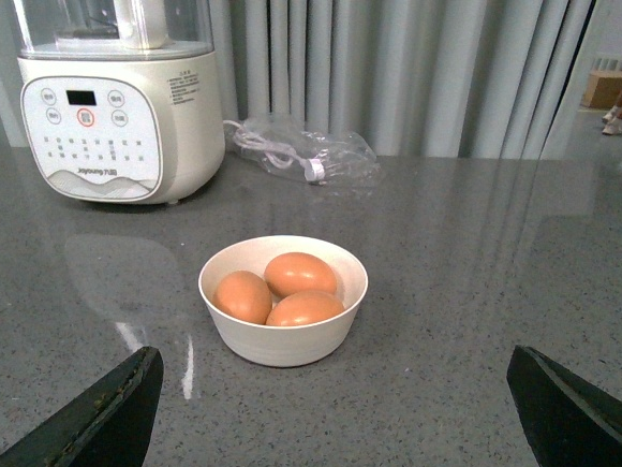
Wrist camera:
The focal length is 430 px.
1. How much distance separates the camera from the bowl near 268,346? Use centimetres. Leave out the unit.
27.1
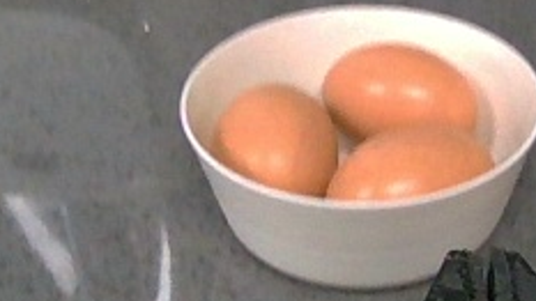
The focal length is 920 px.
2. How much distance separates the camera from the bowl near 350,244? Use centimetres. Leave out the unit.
26.9
